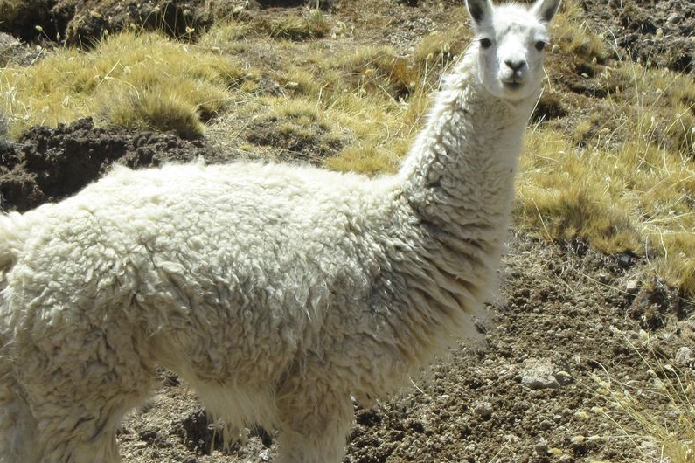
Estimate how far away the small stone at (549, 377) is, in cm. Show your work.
Edges: (519, 377), (572, 377)
Actual size: about 36.2 cm
Size in pixels = 572 - 519 = 53 px
Focal length: about 1090 px
Depth = focal length * actual size / size in pixels = 1090 * 36.2 / 53 = 744.5 cm
